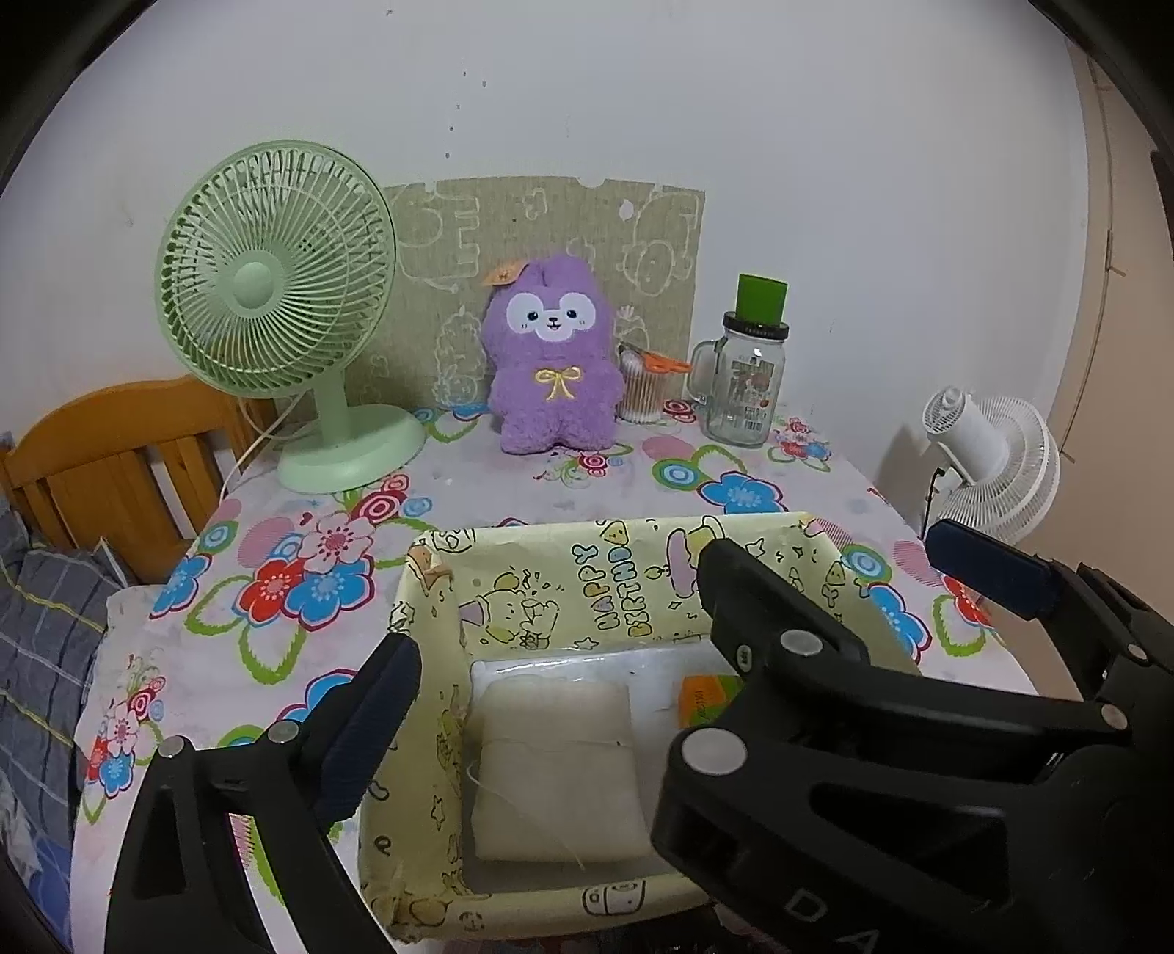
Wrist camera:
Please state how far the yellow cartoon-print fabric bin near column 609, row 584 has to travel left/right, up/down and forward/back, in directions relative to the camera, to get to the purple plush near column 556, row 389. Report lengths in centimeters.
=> 4.2 to the left, then 15.2 up, then 20.9 forward
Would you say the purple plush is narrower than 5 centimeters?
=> no
